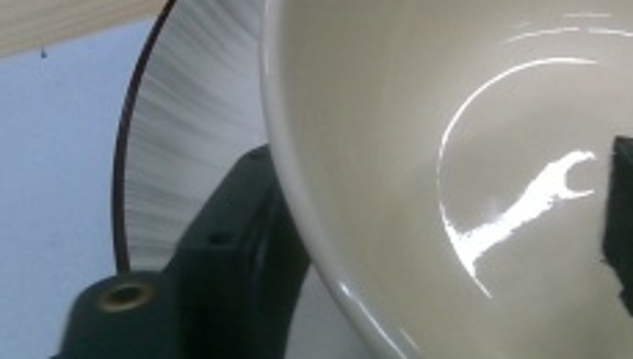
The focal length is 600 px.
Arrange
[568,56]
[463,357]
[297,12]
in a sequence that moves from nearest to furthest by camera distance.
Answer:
[297,12], [463,357], [568,56]

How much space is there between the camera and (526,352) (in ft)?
0.378

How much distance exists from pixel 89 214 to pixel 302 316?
0.055m

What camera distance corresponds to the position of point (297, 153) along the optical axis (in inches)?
2.26

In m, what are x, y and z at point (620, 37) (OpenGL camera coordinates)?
(0.071, 0.033, -0.130)

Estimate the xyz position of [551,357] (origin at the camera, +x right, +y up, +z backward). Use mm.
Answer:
(46, -35, -115)

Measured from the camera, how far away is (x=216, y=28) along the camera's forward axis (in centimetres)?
13.2

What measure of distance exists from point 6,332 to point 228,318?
85 mm

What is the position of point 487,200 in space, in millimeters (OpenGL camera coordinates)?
(37, -5, -127)

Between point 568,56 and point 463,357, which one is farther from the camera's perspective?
point 568,56

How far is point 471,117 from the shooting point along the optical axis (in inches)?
5.19

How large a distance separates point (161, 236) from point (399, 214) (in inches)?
1.79

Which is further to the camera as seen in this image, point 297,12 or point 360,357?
point 360,357

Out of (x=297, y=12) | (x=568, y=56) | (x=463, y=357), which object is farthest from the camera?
(x=568, y=56)

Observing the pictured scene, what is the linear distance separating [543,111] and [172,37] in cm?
8.2

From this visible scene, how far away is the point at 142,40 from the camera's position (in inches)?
6.31

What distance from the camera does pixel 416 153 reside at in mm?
126

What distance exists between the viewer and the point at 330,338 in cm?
11.9

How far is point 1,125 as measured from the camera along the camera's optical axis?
0.498 feet

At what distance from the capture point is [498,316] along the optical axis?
0.389 ft

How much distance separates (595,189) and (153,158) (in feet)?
0.303
